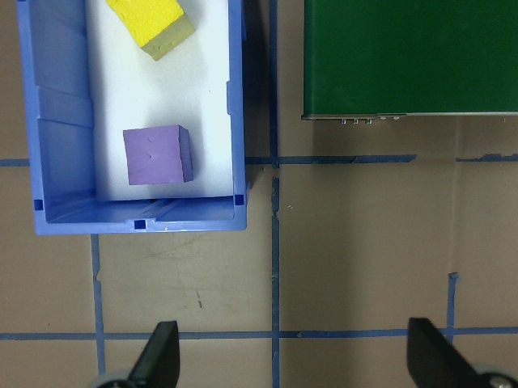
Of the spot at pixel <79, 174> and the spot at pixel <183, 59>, the spot at pixel <79, 174> is higher.
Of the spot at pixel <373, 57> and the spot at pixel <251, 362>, the spot at pixel <251, 362> is lower.
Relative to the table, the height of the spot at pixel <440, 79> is 6.9 centimeters.
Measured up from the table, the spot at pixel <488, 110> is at 7.0 centimeters.
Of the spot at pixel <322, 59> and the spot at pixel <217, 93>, the spot at pixel <217, 93> is lower.
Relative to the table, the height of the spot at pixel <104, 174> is 3.5 centimeters.
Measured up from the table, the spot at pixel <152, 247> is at 0.0 centimeters.
